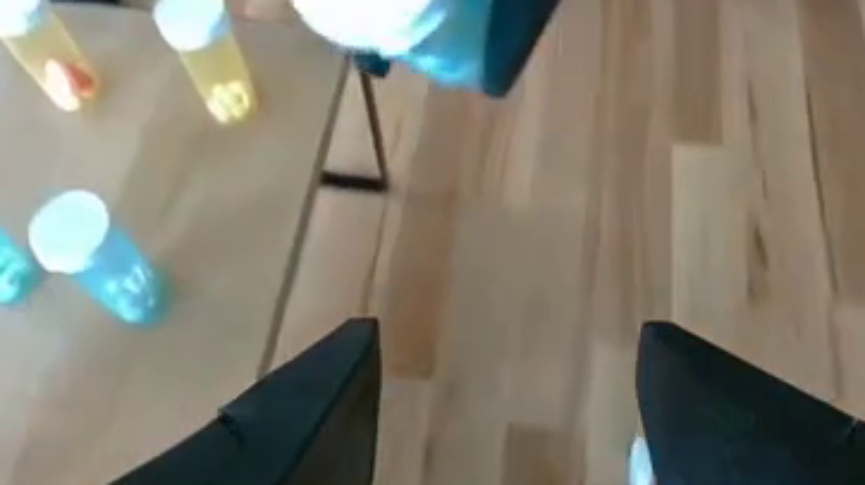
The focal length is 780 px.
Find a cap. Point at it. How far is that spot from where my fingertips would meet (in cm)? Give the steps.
Where the fingertips would meet: at (523, 359), depth ≈ 11.0 cm
Cap: at (68, 230), depth ≈ 25.4 cm
Forward = object depth − fingertip depth = 25.4 − 11.0 = 14.4 cm
Right of the fingertips ≈ -13.7 cm
Down from the fingertips ≈ -1.7 cm
Total distance = √(forward² + right² + down²) = √(14.4² + (-13.7)² + (-1.7)²) = 19.9 cm
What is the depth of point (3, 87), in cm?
35.9
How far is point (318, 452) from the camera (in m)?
0.071
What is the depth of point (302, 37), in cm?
36.4
